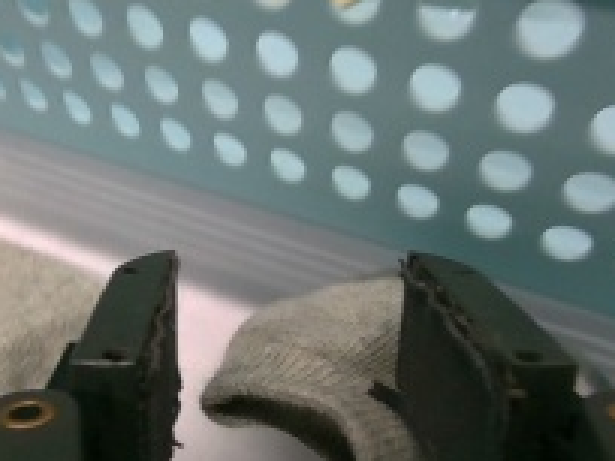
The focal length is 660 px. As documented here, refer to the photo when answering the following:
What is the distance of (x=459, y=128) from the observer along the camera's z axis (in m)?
0.122

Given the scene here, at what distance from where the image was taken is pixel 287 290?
155 millimetres

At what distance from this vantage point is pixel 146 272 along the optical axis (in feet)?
0.295

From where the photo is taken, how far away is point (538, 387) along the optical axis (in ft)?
0.232

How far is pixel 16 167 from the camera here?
0.607ft

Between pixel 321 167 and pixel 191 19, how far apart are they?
0.136ft

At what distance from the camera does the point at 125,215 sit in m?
0.172

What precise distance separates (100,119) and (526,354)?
12.8 cm

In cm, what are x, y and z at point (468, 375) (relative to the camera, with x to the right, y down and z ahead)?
(1.8, 1.7, 7.8)

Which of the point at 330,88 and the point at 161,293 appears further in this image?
the point at 330,88

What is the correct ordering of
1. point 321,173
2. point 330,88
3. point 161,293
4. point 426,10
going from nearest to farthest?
point 161,293 < point 426,10 < point 330,88 < point 321,173

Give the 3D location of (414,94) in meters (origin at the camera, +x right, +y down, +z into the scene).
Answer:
(0.018, -0.024, 0.120)

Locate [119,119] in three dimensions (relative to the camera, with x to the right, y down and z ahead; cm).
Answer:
(-4.8, -2.8, 16.2)

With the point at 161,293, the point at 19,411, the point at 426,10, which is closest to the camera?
the point at 19,411

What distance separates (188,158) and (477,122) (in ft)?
0.243

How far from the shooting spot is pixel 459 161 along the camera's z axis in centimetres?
12.8

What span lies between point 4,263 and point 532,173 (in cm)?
12.5

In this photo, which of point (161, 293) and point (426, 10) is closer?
point (161, 293)

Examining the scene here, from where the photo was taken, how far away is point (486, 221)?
0.454 feet

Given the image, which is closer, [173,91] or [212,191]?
[173,91]

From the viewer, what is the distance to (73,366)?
2.68 inches

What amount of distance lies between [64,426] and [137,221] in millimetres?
113
